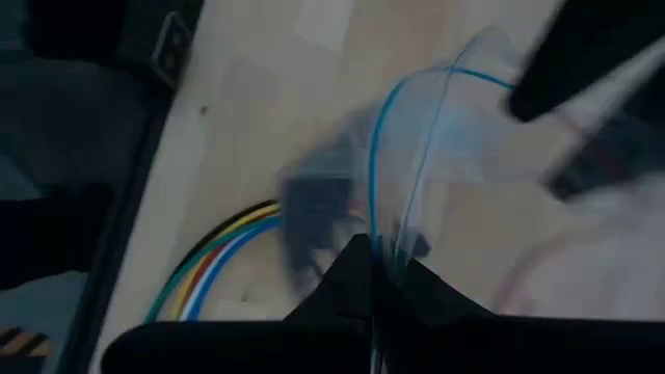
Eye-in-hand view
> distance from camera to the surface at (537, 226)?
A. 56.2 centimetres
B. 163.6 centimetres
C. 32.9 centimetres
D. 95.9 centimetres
C
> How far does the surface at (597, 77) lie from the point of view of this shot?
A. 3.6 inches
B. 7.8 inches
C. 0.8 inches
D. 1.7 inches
A
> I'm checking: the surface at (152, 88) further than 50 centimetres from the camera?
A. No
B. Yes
A
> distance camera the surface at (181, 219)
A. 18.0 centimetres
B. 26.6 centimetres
B
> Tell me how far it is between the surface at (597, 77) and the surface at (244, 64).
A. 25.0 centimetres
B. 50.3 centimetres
A
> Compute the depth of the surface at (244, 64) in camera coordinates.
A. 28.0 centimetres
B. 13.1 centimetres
A
